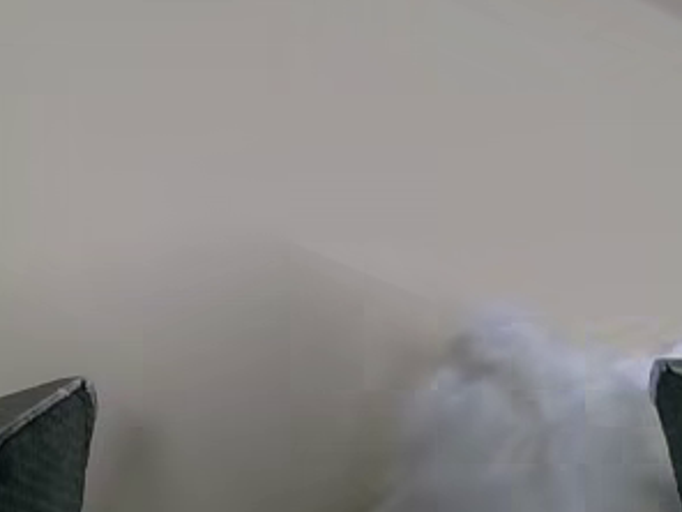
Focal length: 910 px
**What distance is the spot at (x=526, y=448) from the camera at? Reply in plain English.**
Approximately 4.3 inches.

**What distance is the spot at (x=607, y=437) from the camera at? Reply in plain English.**
Approximately 3.9 inches.

**What distance is the spot at (x=641, y=409) from the camera at? Reply in plain English.**
Approximately 4.0 inches.

**What distance is the spot at (x=243, y=420) from the camera at? Reply in plain English.**
Approximately 5.0 inches.

**What distance is the spot at (x=595, y=485) from the camera at? Reply in plain English.**
Approximately 3.9 inches.

**What distance is the spot at (x=312, y=305) from the camera at? Reply in plain English.**
Approximately 6.0 inches.

**Please tell me the depth of the spot at (x=517, y=418) as seen from the camera. Reply in plain English.**
The camera is 4.4 inches from the spot at (x=517, y=418).

